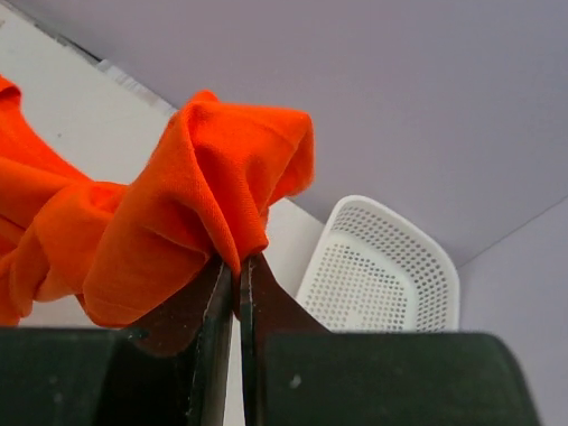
Prompt: I'm trying to tell which is farther from the camera, the spot at (1, 369) or the spot at (508, 324). Tell me briefly.
Response: The spot at (508, 324) is more distant.

Prompt: I'm trying to tell which is farther from the camera, the spot at (469, 321) or the spot at (202, 148). Tell me briefly.
Response: The spot at (469, 321) is more distant.

Prompt: I'm trying to tell which is farther from the camera, the spot at (264, 17) or the spot at (333, 235). Tell me briefly.
Response: The spot at (333, 235) is more distant.

Prompt: Find the depth of the spot at (84, 157). Tell me briefly.
Response: 63.8 cm.

Prompt: How far would I have to move to get from the spot at (202, 148) to the spot at (84, 157) in a straight line? Tell me briefly.
Response: Somewhere around 59.4 cm.

